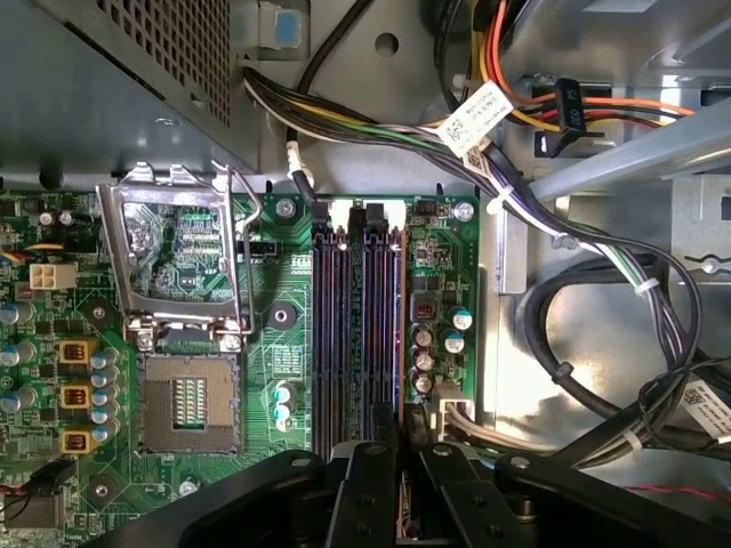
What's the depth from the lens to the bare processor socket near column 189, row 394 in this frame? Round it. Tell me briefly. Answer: Estimated at 7 inches.
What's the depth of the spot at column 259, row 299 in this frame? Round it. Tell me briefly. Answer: Estimated at 7 inches.
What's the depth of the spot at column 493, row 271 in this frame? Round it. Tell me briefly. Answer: Estimated at 8 inches.
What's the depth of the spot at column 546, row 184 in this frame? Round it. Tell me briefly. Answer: Estimated at 6 inches.
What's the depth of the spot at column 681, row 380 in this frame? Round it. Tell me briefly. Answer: Estimated at 5 inches.
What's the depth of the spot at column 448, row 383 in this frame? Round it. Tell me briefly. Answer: Estimated at 7 inches.
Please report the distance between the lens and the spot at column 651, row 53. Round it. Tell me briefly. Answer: Maybe 6 inches.
